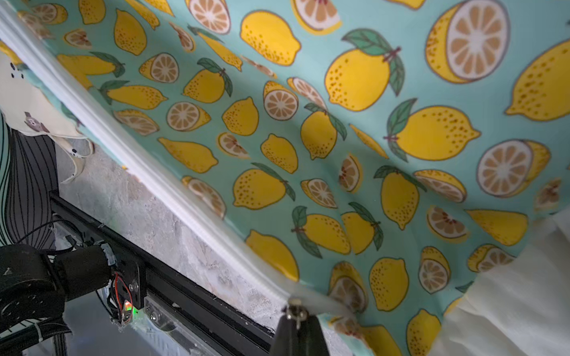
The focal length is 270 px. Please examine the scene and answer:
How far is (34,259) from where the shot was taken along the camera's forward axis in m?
0.35

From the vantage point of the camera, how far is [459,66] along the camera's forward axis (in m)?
0.09

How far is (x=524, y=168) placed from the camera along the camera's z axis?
10.4 cm

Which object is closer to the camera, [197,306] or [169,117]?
[169,117]

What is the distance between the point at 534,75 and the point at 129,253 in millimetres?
442

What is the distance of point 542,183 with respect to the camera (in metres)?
0.11

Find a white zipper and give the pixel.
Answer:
(153, 171)

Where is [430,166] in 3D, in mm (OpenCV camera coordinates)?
(64, -5, 117)

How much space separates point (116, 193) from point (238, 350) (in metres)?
0.27

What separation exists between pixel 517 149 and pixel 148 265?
0.41 m

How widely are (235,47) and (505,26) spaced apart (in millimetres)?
109

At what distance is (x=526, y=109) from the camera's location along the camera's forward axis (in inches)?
3.58

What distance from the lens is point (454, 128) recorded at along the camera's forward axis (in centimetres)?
10.3

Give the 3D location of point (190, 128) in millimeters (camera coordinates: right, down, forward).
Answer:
(-46, -23, 134)

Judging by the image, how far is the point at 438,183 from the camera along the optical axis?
0.396 feet

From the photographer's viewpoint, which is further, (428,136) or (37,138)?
(37,138)

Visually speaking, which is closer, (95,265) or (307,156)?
(307,156)

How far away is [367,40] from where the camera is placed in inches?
3.94
